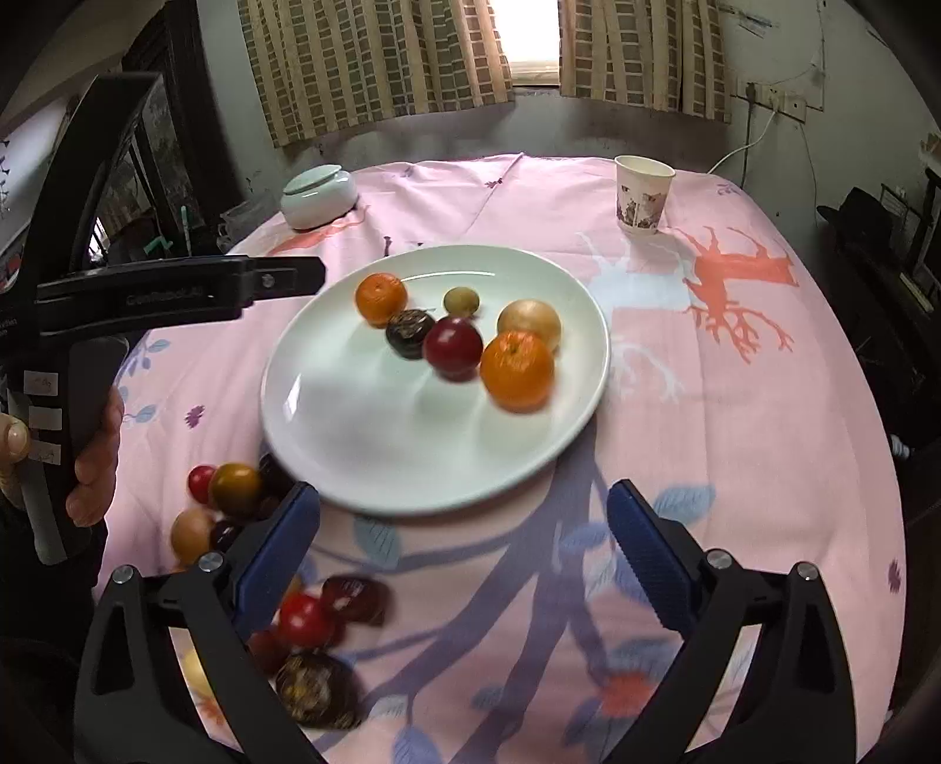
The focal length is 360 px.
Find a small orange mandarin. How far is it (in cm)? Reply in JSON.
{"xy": [517, 364], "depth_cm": 20.6}
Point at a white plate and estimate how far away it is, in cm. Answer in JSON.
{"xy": [364, 422], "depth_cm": 24.3}
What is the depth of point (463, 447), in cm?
21.8
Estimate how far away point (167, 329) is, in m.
0.394
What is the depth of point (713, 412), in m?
0.200
